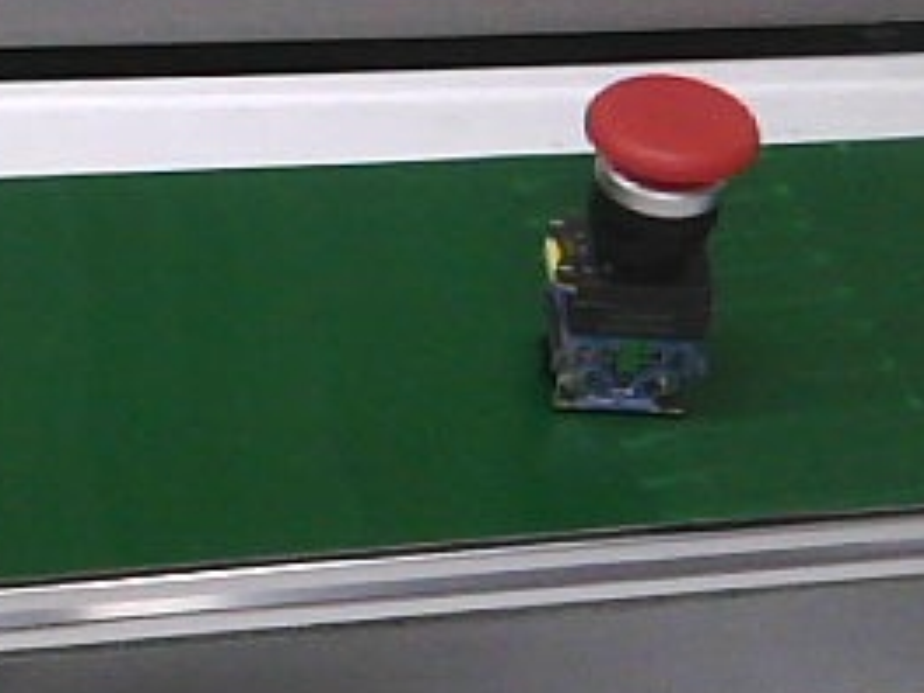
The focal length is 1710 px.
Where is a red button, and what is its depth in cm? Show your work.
Position in the image: (670, 131)
Opposite edges: (589, 131), (757, 131)
Size in pixels = 757 - 589 = 168 px
Physical size: about 3.7 cm
Depth = focal length * physical size / size in pixels = 1710 * 3.7 / 168 = 37.7 cm
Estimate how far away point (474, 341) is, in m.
0.43
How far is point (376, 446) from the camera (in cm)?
40.3
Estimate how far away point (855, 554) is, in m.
0.40
